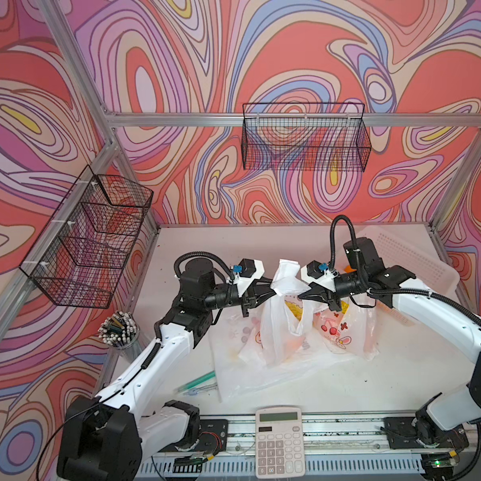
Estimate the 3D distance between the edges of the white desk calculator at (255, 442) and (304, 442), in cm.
11.9
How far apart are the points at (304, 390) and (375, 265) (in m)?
0.420
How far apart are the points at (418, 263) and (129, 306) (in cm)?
102.7
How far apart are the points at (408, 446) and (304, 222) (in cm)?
83.9
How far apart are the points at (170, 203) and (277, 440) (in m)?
0.917
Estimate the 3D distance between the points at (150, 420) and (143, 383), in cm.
15.4
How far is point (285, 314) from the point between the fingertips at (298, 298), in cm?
5.3
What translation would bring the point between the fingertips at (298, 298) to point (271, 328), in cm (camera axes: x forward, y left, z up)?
-0.1, 7.0, -7.9
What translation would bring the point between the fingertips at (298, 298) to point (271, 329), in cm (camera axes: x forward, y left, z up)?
0.0, 6.9, -8.1
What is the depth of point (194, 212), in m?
1.222
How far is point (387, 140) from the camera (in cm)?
99.7
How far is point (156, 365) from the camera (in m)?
0.484
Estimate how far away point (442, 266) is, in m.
0.973
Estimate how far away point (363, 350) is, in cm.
81.8
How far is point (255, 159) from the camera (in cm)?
105.9
